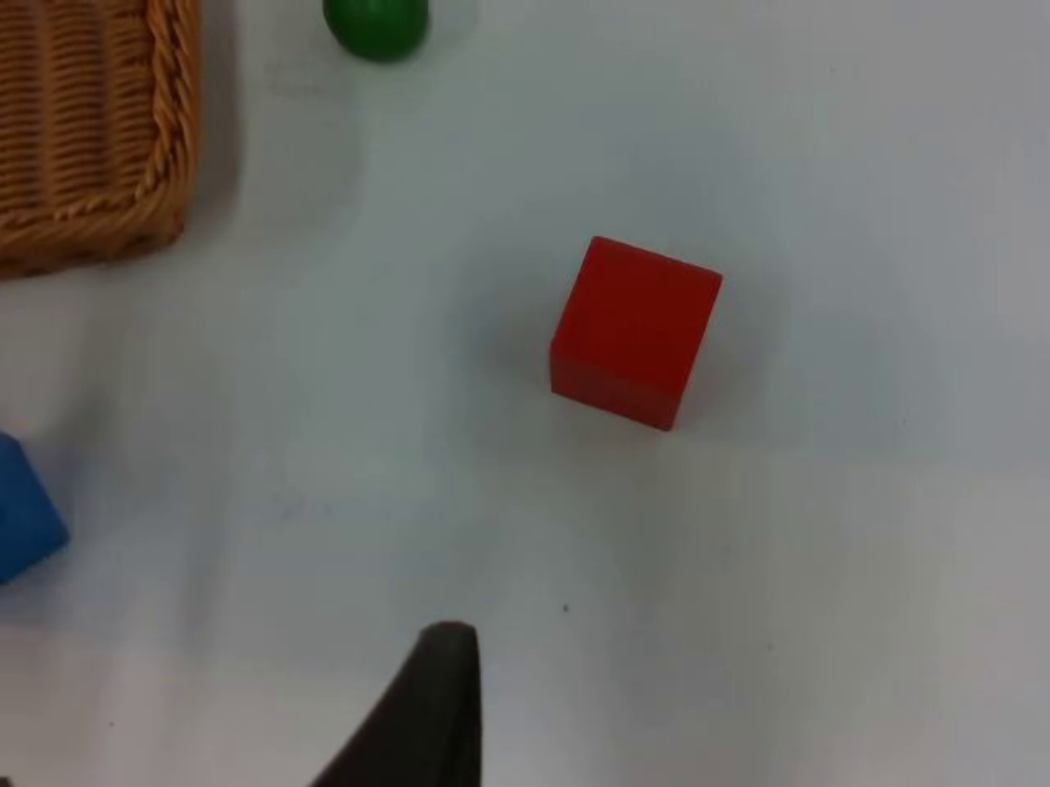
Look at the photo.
Query: To guard the red cube at <632, 327> against a sideways collision with the green ball, on which side of the red cube at <632, 327> should a bumper go, left or right?
Result: left
Query: Reading across the image the way English is read, which one comes earlier, the blue cube at <35, 533> or the green ball?
Result: the blue cube
Query: Which way should the blue cube at <35, 533> slide to get closer to the centre of the photo, left or right?
Result: right
Query: Suppose the lens faces south horizontally: is the basket at <100, 113> more to the east or west of the image centre?
Result: east
